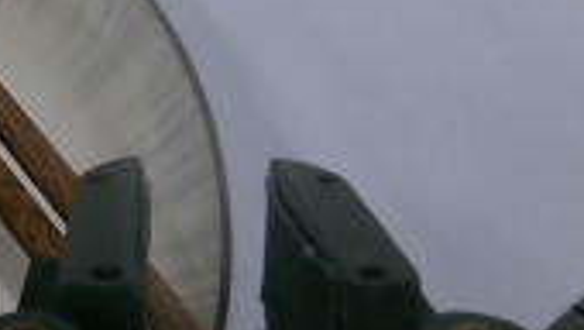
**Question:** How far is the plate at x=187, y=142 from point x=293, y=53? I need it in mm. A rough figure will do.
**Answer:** 53 millimeters

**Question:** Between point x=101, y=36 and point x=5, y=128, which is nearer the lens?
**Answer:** point x=5, y=128

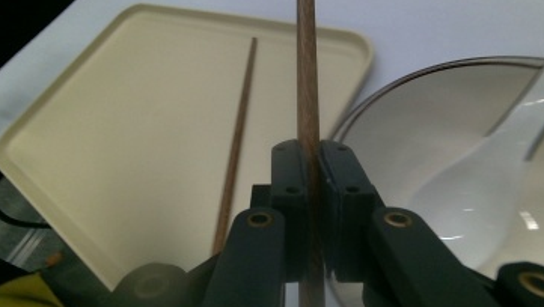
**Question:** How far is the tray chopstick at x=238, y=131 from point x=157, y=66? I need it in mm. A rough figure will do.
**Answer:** 162 millimeters

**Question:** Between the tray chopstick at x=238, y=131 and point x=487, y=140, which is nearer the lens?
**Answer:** point x=487, y=140

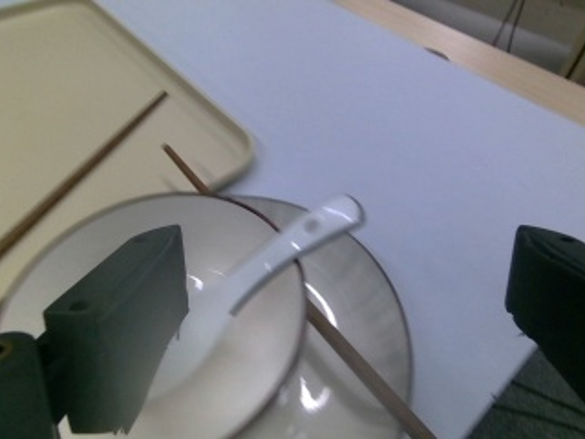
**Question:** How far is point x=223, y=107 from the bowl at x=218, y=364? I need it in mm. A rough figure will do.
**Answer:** 235 millimeters

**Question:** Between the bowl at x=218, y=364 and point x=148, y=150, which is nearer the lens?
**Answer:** the bowl at x=218, y=364

